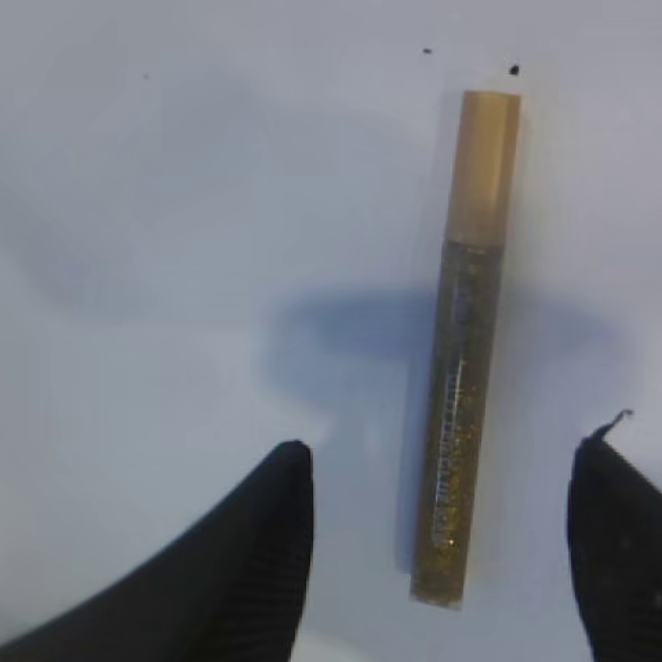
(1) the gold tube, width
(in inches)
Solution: Somewhere near 0.5 inches.
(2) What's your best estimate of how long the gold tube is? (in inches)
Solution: Looks like 5.0 inches.
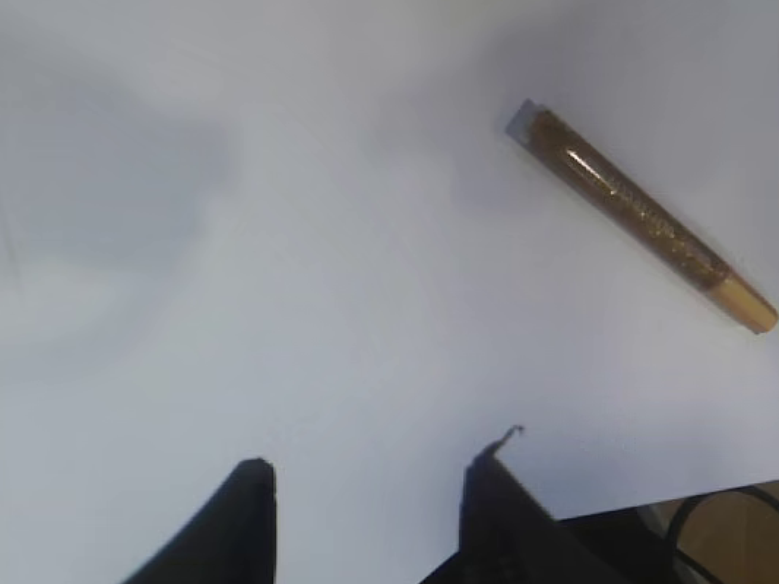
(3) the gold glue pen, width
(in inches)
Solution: Somewhere near 0.5 inches.
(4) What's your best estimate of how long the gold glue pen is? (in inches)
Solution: Looks like 5.3 inches.
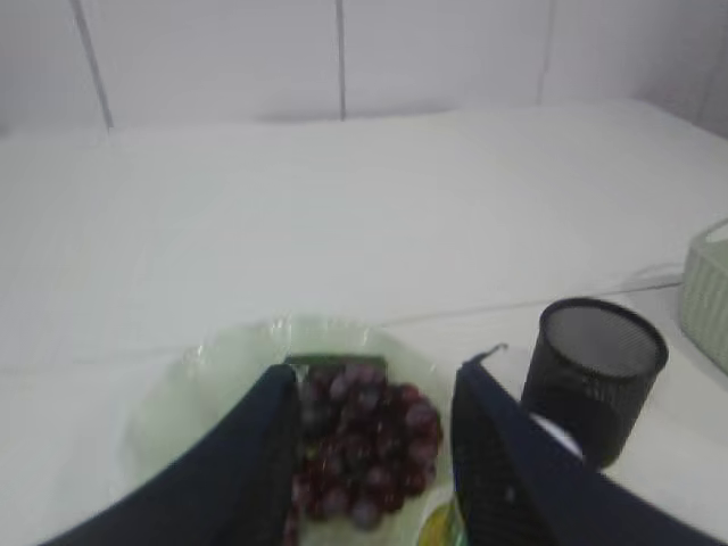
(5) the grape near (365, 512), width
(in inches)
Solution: Somewhere near 0.6 inches.
